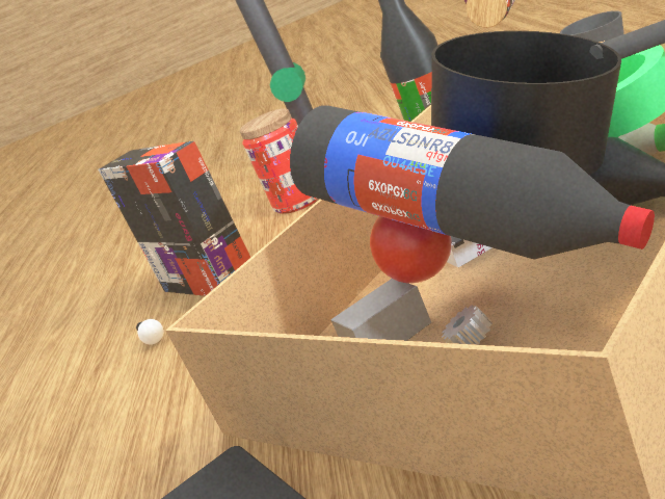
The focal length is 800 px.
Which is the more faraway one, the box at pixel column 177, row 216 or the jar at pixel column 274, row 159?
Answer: Farther: the jar
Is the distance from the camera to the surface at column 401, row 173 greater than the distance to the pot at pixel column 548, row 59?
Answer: No.
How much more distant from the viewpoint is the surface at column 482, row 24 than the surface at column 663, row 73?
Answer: 0.438 metres behind.
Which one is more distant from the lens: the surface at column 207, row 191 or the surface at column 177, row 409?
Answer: Farther: the surface at column 207, row 191
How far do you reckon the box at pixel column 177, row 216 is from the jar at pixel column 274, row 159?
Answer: About 0.239 metres apart.
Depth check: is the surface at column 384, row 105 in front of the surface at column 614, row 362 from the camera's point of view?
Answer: No.
